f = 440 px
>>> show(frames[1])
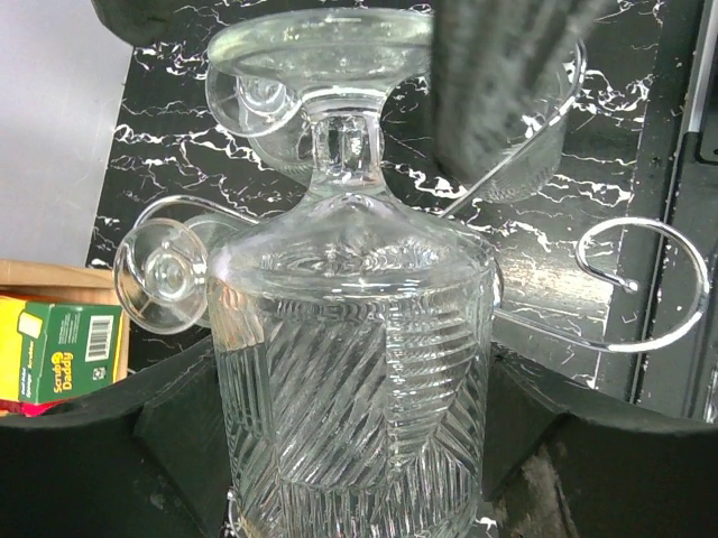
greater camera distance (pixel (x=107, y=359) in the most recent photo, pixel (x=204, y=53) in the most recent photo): Pixel (x=204, y=53) in the most recent photo.
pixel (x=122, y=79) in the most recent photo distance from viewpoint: 26 inches.
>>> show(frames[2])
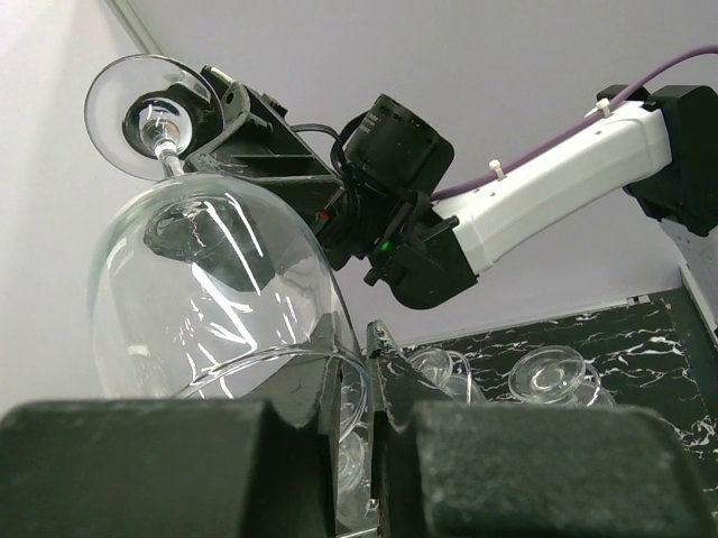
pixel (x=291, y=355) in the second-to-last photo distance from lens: 3 inches.
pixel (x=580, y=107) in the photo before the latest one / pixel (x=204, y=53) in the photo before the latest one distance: 20 inches.
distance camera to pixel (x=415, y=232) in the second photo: 13 inches.
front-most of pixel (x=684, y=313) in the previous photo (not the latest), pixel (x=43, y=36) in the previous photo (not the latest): Pixel (x=684, y=313) in the previous photo (not the latest).
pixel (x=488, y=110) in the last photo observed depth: 28 inches.
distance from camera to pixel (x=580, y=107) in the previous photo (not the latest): 19 inches.
